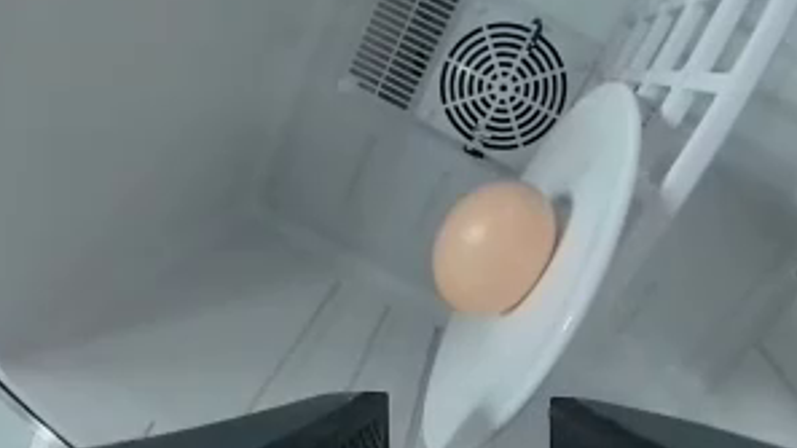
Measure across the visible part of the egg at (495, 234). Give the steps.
Real size ~ 4.4 cm
Edge pixels: (495, 183), (495, 312)
Size in pixels = 312 - 183 = 129 px
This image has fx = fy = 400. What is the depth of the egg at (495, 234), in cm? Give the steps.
Depth = focal length * real size / size in pixels = 400 * 4.4 / 129 = 13.6 cm
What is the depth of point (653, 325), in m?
0.300
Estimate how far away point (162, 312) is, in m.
0.185
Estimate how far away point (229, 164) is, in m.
0.227
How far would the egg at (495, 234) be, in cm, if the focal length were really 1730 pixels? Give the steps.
Depth = focal length * real size / size in pixels = 1730 * 4.4 / 129 = 59.0 cm
